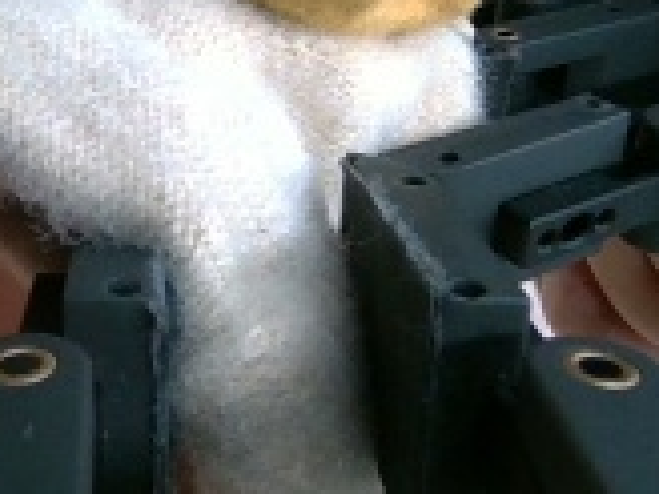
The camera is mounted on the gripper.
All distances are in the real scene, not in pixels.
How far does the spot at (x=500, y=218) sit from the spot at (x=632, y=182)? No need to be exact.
2 cm.

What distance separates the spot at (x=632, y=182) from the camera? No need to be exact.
13 cm.

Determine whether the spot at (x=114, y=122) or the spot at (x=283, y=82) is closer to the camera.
The spot at (x=114, y=122).

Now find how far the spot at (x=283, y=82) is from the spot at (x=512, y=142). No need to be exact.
3 cm.

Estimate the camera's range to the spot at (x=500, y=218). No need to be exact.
12 cm.

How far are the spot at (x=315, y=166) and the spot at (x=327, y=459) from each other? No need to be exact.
3 cm.

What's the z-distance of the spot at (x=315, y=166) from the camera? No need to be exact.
10 cm.

